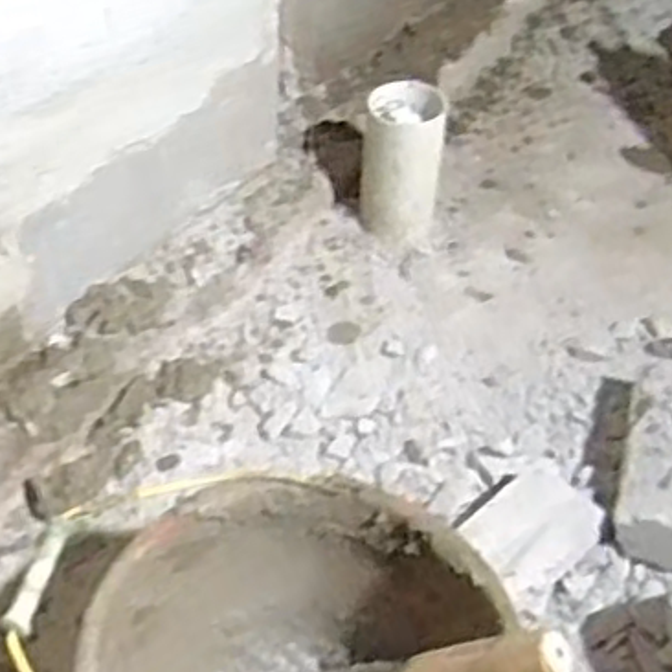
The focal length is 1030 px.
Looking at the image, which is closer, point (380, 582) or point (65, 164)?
point (380, 582)

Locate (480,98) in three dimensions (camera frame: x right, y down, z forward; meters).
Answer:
(0.213, -0.353, 1.497)

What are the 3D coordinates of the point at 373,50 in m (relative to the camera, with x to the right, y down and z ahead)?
(0.054, -0.409, 1.443)

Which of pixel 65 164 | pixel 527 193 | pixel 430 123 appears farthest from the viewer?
pixel 527 193

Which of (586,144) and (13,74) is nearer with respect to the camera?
(13,74)

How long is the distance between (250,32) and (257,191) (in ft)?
0.649

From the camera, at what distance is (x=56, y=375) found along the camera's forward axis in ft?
3.182

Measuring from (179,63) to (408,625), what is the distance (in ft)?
1.835

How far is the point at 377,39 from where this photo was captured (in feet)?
4.793

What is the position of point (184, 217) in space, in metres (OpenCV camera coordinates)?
(-0.165, -0.130, 1.114)

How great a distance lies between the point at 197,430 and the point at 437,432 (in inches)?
9.45

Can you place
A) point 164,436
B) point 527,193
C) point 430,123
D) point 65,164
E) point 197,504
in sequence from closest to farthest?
1. point 197,504
2. point 65,164
3. point 164,436
4. point 430,123
5. point 527,193

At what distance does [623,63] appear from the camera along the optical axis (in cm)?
159.9

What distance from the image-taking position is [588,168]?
1.393m

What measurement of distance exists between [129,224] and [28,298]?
13.3 centimetres

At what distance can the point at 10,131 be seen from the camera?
84.9cm

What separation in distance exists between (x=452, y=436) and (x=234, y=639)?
30.7 cm

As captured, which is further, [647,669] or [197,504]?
[647,669]

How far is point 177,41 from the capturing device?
3.199 feet

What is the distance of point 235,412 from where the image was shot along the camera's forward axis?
3.477 feet

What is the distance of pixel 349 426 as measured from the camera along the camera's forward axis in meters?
1.048

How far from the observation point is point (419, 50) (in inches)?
57.30

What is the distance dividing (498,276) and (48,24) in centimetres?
61.4
